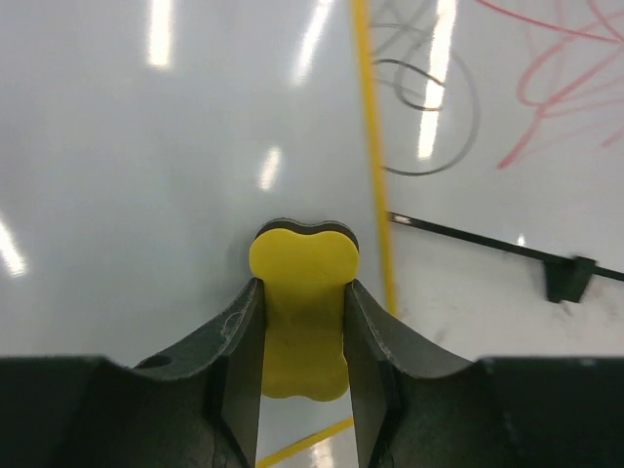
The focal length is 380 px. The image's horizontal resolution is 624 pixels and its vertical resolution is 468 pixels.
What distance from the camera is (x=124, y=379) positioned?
40 millimetres

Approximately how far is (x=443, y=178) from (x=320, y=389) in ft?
0.486

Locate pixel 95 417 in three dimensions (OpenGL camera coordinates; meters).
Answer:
(-0.021, -0.018, -0.036)

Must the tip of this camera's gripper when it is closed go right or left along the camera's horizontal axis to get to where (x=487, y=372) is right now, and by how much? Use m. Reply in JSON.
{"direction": "right", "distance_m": 0.019}

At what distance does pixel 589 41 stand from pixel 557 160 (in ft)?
0.222

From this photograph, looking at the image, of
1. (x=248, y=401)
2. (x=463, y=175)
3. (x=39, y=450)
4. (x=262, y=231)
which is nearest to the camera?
(x=39, y=450)

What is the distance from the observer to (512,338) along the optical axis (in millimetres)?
255

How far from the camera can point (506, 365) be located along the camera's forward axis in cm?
3.4

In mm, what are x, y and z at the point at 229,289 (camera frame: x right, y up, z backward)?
(-34, -23, -163)

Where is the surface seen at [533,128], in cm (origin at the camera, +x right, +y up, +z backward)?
(13.4, 6.4, -22.7)

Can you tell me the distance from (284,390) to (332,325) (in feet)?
0.111

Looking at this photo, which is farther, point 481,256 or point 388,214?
point 481,256

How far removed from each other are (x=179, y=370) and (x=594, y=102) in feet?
0.886

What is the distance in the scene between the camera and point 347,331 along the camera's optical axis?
127 millimetres

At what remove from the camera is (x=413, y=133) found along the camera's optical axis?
225 mm

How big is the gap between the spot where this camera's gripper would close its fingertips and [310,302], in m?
0.011

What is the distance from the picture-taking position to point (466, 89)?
220 mm

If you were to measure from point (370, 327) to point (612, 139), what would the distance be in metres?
0.233

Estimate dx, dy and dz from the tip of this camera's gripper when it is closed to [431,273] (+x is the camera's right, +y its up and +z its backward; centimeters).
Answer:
(8.5, -0.6, -11.2)

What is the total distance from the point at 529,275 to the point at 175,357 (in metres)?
0.272

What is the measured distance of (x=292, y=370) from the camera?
5.77 inches

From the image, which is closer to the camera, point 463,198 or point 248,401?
point 248,401

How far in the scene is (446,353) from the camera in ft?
0.257

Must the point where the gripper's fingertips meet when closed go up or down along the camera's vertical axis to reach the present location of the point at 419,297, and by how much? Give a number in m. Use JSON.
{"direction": "down", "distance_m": 0.021}

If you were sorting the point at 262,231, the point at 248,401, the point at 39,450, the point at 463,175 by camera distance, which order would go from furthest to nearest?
the point at 463,175 > the point at 262,231 > the point at 248,401 > the point at 39,450

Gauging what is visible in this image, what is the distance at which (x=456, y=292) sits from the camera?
259mm

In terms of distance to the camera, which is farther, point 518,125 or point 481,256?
point 481,256
